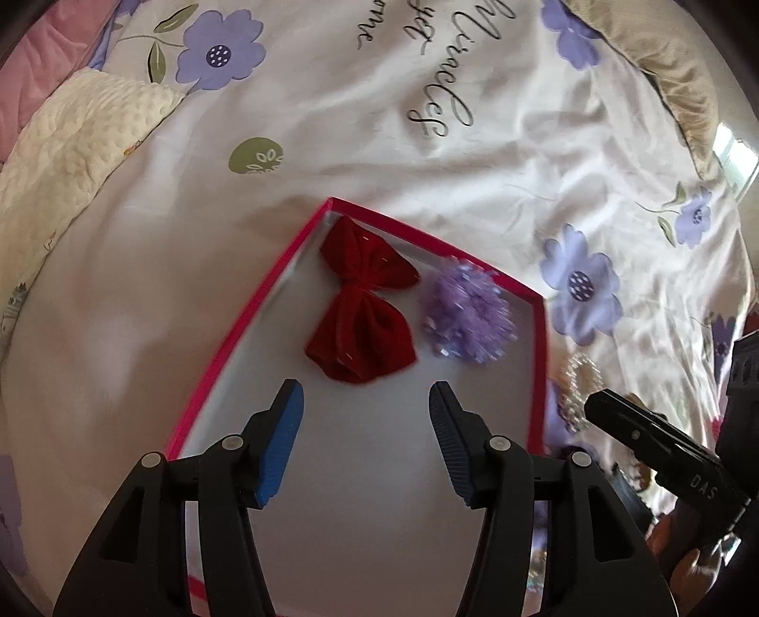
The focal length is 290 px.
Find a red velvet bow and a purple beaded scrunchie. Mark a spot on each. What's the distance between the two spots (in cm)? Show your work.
Red velvet bow: at (363, 309), depth ≈ 19.2 cm
Purple beaded scrunchie: at (470, 313), depth ≈ 19.7 cm
Offset across the image ≈ 7.5 cm
Depth offset = 19.7 - 19.2 = 0.5 cm
Total distance = sqrt(offset across the image^2 + depth offset^2) = sqrt(7.5^2 + 0.5^2) = 7.5 cm
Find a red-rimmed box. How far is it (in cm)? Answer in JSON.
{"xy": [237, 332], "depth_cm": 15.9}
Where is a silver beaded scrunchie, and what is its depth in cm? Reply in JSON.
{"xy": [577, 380], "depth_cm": 23.3}
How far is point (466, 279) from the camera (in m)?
0.211
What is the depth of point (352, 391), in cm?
18.1
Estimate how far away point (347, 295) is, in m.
0.191
